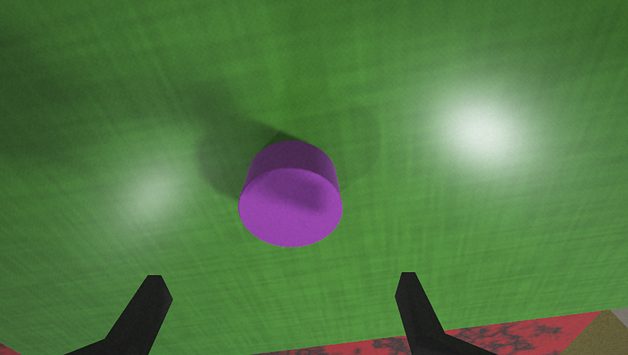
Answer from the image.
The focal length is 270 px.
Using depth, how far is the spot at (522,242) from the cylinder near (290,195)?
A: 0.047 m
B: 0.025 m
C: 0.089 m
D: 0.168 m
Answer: D: 0.168 m
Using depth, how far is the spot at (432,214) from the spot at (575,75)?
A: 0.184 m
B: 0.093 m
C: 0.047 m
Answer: B: 0.093 m
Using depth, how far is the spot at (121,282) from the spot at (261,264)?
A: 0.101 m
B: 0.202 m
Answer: A: 0.101 m
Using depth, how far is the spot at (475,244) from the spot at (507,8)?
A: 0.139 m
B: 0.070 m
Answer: A: 0.139 m
